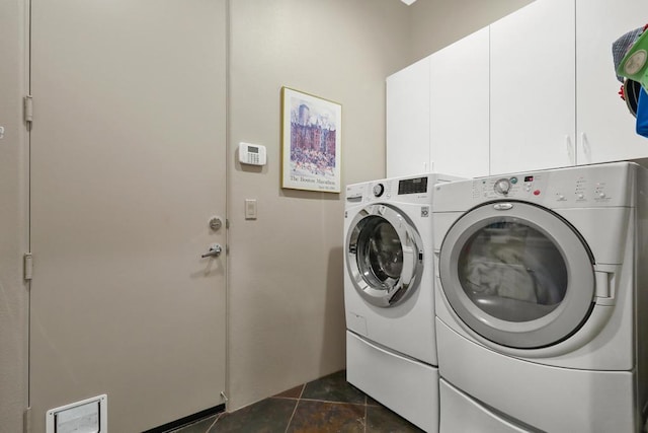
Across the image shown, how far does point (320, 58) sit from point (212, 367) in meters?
1.98

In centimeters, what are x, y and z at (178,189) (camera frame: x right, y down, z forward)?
(-73, -14, 143)

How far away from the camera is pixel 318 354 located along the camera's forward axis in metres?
1.88

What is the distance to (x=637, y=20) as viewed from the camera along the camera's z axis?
114 cm

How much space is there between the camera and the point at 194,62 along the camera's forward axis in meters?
1.47

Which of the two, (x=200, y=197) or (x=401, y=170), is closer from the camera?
(x=200, y=197)

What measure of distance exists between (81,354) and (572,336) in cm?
187

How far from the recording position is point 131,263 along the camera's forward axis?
4.32 ft

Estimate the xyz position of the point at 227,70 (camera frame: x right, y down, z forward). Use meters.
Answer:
(-0.53, -0.80, 1.56)

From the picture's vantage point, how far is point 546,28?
1371mm

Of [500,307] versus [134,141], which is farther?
[134,141]

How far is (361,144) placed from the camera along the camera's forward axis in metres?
2.09

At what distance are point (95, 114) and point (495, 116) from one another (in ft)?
6.47

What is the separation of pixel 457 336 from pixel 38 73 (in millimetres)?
2022

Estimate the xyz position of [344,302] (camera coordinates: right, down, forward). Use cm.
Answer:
(14, 57, 188)

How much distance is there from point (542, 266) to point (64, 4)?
2.14m

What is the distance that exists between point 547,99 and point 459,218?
79 centimetres

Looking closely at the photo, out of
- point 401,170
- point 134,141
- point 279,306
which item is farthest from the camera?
point 401,170

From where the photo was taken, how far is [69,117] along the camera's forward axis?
119 cm

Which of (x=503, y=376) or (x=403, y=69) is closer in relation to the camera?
(x=503, y=376)

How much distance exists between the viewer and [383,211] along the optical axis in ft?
4.85

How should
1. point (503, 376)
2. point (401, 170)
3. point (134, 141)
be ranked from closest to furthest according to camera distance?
point (503, 376), point (134, 141), point (401, 170)

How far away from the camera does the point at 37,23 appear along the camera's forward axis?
1.14m
